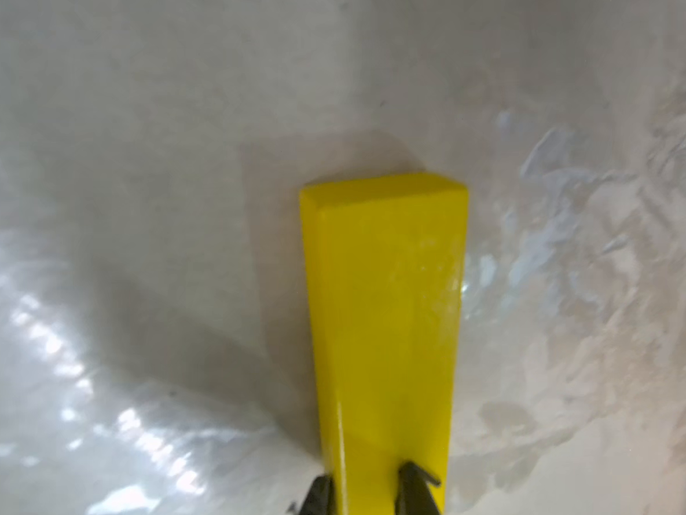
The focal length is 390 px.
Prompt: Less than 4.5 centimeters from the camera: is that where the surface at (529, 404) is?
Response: No.

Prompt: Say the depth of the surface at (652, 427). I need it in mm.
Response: About 143 millimeters.

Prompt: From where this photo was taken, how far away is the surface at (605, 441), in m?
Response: About 0.135 meters.

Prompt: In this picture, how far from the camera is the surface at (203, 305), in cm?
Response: About 7.2 centimeters.

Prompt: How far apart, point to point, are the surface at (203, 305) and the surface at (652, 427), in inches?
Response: About 6.9 inches.

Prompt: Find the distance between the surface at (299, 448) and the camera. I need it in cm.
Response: About 8.9 centimeters.

